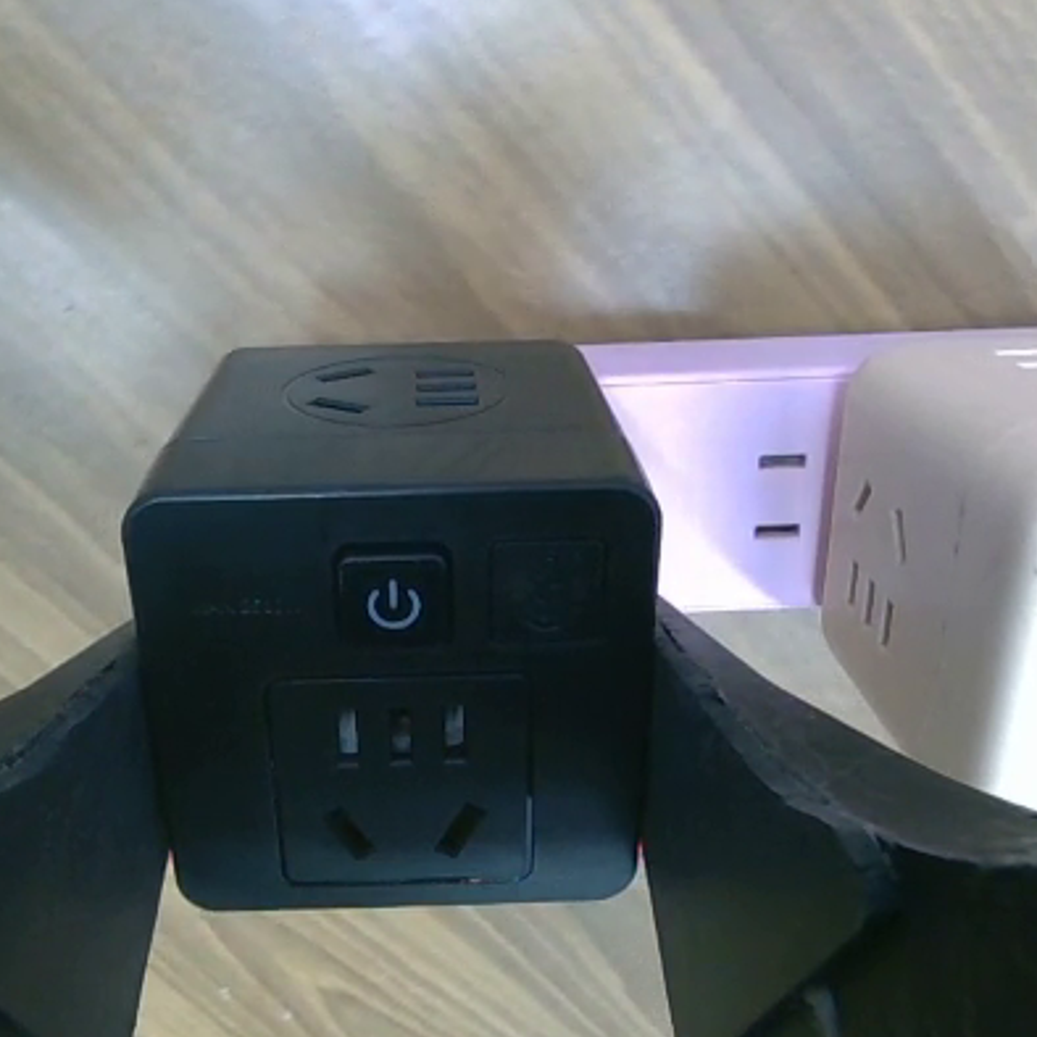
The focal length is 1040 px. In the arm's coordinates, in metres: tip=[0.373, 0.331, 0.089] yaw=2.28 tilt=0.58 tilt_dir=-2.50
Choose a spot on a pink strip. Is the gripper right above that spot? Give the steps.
Pink strip: at (759, 414)
Where the gripper would land: (410, 621)
Error right in the picture ≈ 0.061 m
Error up in the picture ≈ 0.020 m
Picture right, in the arm's axes = (cos(yaw), sin(yaw)) = (cos(2.28), sin(2.28)) = (-0.651, 0.759)
Picture up, in the arm's axes = (-sin(yaw), cos(yaw)) = (-0.759, -0.651)
Move = error right × picture right + error up × picture up = 0.061 × (-0.651, 0.759) + 0.020 × (-0.759, -0.651) = (-0.055, 0.033) m
New position = tip + move = (0.373, 0.331) + (-0.055, 0.033) = (0.318, 0.364) m
Length of the move = √((-0.055)² + 0.033²) = 0.064 m
Lined up (within 0.02 m)? 0.064 ≥ 0.02, so no
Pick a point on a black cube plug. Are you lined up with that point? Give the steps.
Black cube plug: at (390, 598)
Where the gripper would land: (410, 621)
Error right in the picture ≈ -0.002 m
Error up in the picture ≈ 0.018 m
Picture right, in the arm's axes = (cos(yaw), sin(yaw)) = (cos(2.28), sin(2.28)) = (-0.651, 0.759)
Picture up, in the arm's axes = (-sin(yaw), cos(yaw)) = (-0.759, -0.651)
Move = error right × picture right + error up × picture up = -0.002 × (-0.651, 0.759) + 0.018 × (-0.759, -0.651) = (-0.012, -0.013) m
New position = tip + move = (0.373, 0.331) + (-0.012, -0.013) = (0.361, 0.318) m
Length of the move = √((-0.012)² + (-0.013)²) = 0.018 m
Lined up (within 0.02 m)? 0.018 < 0.02, so yes
